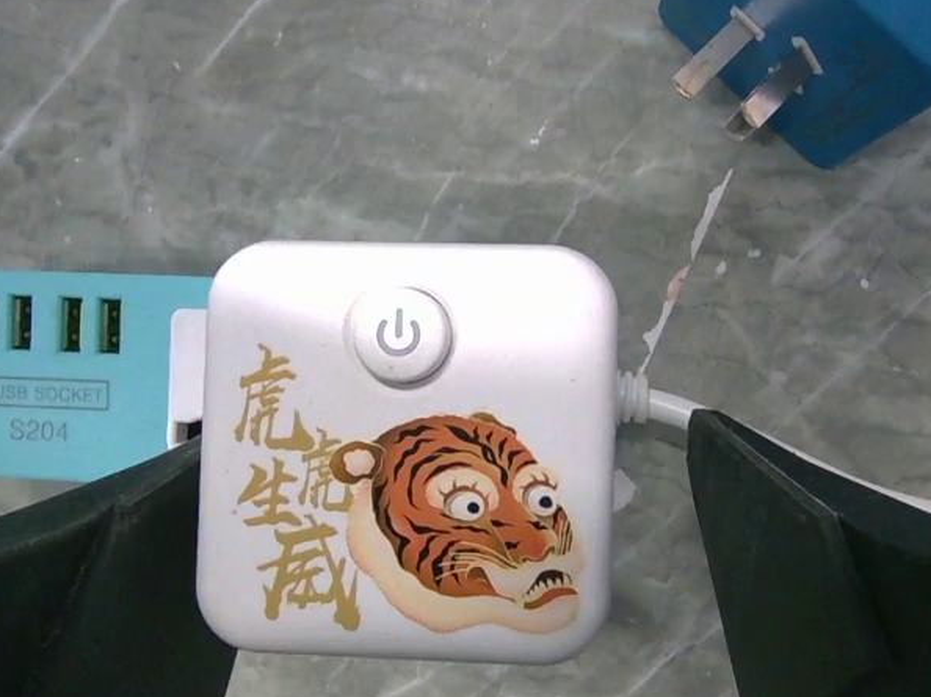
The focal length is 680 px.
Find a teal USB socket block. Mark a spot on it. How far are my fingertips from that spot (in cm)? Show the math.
Where the fingertips would meet: at (490, 423), depth ≈ 14.9 cm
Teal USB socket block: at (44, 373), depth ≈ 15.6 cm
Forward = object depth - fingertip depth = 15.6 - 14.9 = 0.7 cm
Right of the fingertips ≈ -10.4 cm
Down from the fingertips ≈ -1.0 cm
Straight-line distance = √(forward² + right² + down²) = √(0.7² + (-10.4)² + (-1.0)²) = 10.5 cm
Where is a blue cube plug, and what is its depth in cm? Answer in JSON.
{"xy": [861, 30], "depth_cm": 12.0}
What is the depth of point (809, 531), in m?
0.089
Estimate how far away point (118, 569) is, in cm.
8.5
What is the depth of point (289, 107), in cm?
18.3
